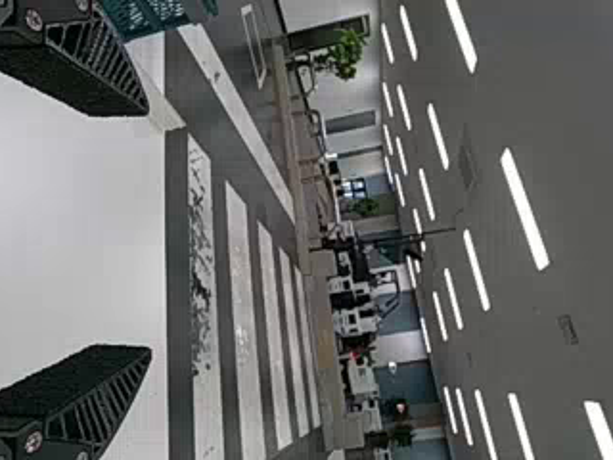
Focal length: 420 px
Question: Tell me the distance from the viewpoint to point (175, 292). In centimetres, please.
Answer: 230.7 centimetres

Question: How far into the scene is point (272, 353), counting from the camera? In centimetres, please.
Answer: 409.6 centimetres

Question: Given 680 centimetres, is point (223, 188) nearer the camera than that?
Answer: Yes

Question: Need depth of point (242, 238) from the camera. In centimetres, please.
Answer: 380.2 centimetres

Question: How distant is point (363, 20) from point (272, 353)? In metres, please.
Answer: 9.911 metres

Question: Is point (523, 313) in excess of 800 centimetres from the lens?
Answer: No

